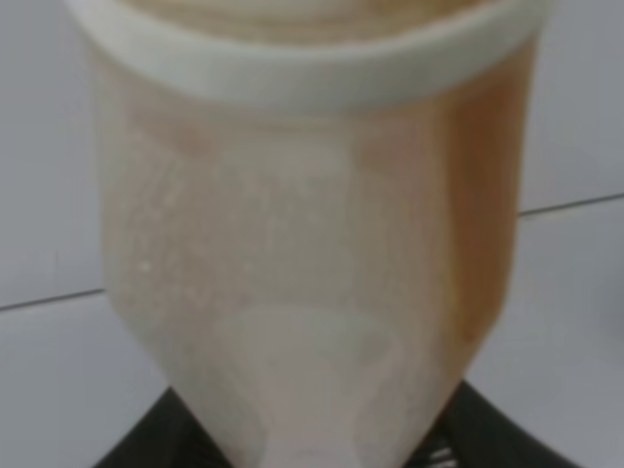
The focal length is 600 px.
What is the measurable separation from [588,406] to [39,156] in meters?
0.31

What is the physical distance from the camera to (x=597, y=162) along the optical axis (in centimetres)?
25.9

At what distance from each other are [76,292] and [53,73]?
90 mm

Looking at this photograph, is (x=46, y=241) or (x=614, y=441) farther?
(x=614, y=441)

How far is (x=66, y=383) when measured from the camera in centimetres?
25.7

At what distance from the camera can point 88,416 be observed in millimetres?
260

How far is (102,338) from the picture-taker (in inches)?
10.03

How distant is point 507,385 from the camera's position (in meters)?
0.33

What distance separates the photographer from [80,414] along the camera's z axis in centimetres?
25.9

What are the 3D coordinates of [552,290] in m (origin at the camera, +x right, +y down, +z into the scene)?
(0.120, 0.028, 0.301)

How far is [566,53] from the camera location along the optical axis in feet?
0.76

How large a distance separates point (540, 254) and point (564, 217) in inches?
0.86

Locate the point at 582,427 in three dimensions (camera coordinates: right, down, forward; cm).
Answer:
(15.6, 11.2, 35.2)

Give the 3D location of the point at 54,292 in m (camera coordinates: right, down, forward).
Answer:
(-0.106, 0.024, 0.249)

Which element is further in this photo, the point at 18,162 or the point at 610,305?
the point at 610,305

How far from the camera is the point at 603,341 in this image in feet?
1.05

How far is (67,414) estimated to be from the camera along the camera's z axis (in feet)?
0.85

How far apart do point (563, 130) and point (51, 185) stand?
204 mm
